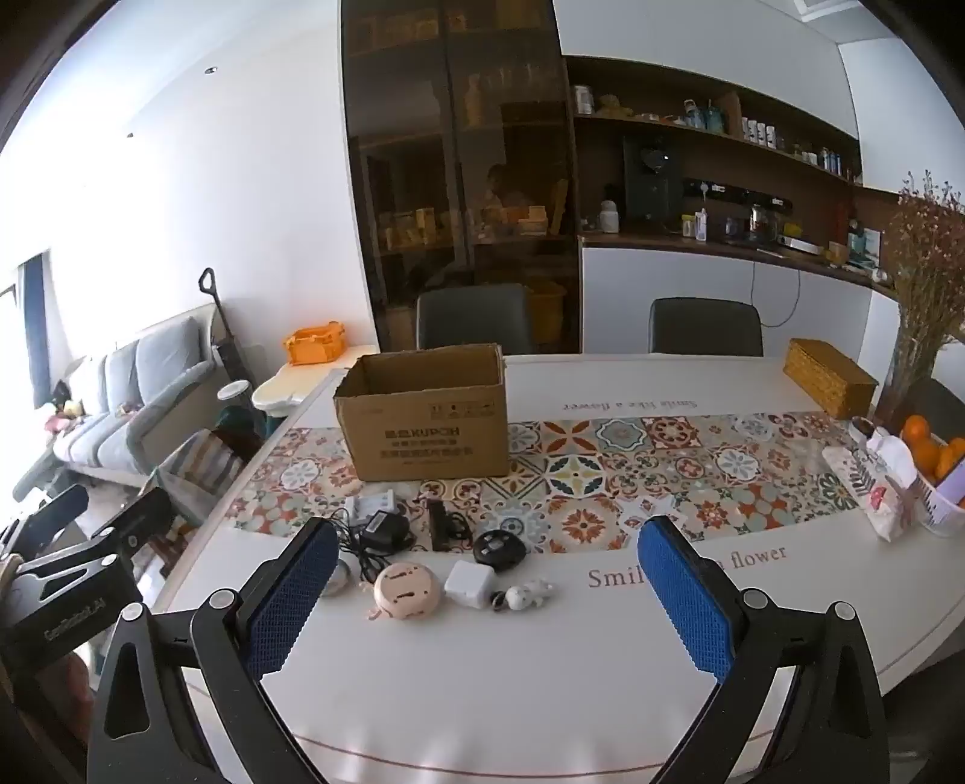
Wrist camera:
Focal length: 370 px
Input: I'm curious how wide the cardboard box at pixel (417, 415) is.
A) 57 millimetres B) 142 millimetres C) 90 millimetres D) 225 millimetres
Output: D) 225 millimetres
